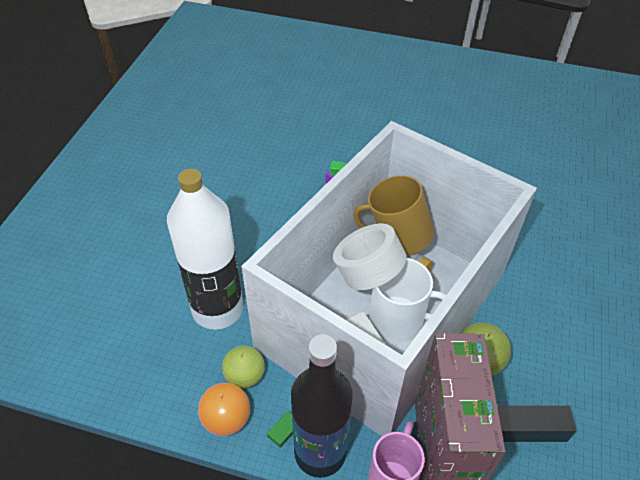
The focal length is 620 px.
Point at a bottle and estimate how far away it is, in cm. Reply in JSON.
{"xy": [321, 411], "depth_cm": 73.2}
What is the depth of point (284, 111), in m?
1.400
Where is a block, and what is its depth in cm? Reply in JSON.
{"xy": [536, 423], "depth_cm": 89.6}
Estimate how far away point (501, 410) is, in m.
0.908
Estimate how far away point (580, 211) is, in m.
1.214
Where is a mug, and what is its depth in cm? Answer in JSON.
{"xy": [397, 457], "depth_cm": 87.8}
